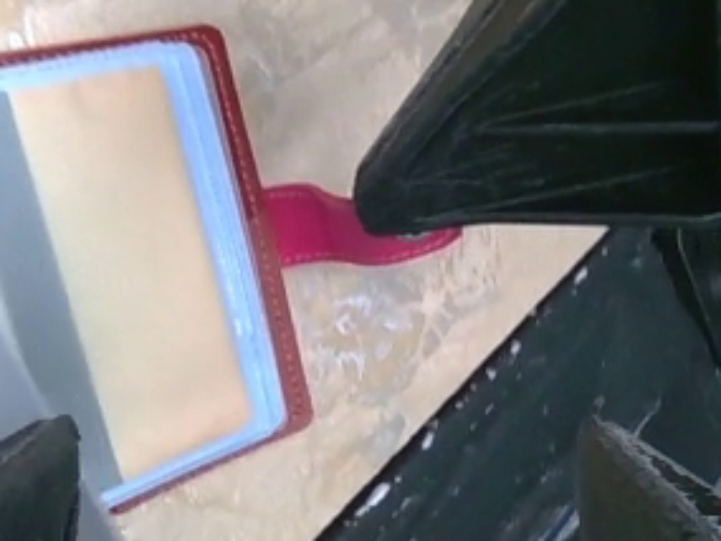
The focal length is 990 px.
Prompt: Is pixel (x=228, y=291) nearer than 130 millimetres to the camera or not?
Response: Nope.

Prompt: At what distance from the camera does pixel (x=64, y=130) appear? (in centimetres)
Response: 20.4 centimetres.

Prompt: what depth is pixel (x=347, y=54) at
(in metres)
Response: 0.275 metres.

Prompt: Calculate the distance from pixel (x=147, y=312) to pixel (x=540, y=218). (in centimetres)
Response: 8.7 centimetres.

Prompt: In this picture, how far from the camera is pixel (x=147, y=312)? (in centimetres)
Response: 21.4 centimetres.

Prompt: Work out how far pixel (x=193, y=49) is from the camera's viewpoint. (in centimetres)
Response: 22.8 centimetres.

